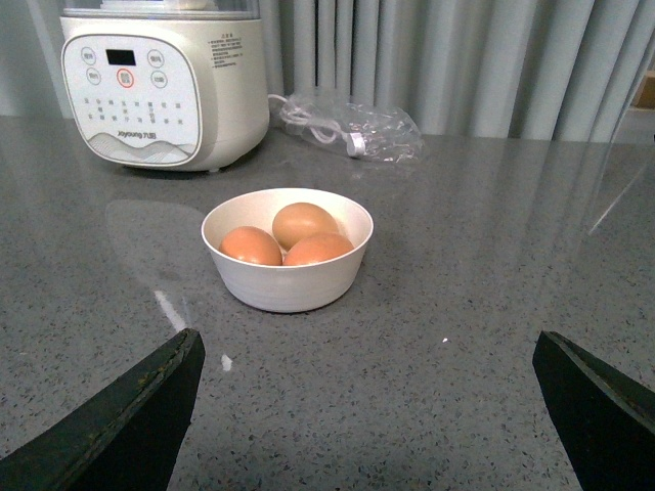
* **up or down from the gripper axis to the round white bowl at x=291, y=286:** down
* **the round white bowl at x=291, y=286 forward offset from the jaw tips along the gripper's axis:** 12.8 cm
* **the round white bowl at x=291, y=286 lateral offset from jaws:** left by 3.1 cm
